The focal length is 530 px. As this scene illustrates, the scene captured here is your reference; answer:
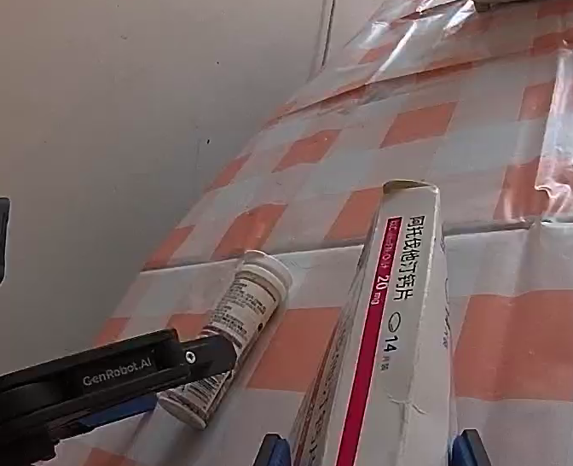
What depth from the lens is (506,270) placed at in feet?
0.756

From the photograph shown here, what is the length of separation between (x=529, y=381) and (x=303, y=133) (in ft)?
1.239

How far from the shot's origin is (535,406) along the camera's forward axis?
0.169 metres

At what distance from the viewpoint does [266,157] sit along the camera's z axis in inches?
20.42

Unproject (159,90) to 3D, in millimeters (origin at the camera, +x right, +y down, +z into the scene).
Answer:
(-185, -208, 729)

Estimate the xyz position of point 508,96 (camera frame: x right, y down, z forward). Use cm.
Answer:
(16.3, -10.9, 36.5)

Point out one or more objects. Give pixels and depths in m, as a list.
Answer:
- white medicine box (390,410): 0.110 m
- tube (251,307): 0.288 m

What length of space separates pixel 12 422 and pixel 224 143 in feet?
2.251

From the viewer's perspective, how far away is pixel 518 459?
157 mm

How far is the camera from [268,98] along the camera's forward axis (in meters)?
0.885

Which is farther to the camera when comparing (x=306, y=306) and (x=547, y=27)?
(x=547, y=27)

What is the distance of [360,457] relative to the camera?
102mm

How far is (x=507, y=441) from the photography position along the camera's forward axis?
165mm

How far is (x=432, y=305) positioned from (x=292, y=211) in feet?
0.868

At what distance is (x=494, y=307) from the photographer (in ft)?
0.715

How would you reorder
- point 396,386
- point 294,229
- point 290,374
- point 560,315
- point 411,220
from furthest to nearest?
point 294,229 → point 290,374 → point 560,315 → point 411,220 → point 396,386

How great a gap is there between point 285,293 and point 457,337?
0.120 metres
